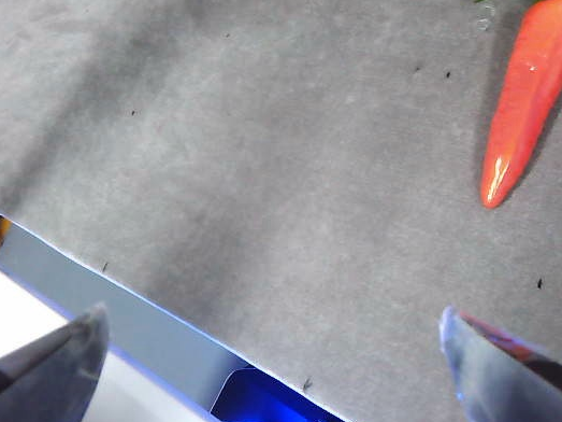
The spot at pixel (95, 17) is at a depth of 56.2 cm.
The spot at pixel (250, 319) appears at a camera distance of 36.2 cm.
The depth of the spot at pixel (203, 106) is 45.2 cm.
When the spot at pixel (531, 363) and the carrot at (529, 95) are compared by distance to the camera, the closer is the spot at pixel (531, 363).
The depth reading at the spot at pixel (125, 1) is 55.0 cm.
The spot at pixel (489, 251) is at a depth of 31.2 cm.
